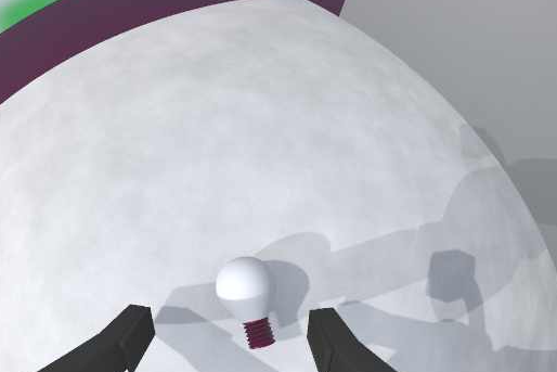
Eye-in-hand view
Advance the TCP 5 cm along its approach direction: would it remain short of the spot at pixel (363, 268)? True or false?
False
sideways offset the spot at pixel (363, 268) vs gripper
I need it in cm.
Right: 7.3 cm
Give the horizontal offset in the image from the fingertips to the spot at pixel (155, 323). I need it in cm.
Left: 3.6 cm
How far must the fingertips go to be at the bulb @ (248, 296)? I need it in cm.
1.8 cm
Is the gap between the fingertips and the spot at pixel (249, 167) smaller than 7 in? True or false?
True
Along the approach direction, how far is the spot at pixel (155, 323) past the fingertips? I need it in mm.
7 mm
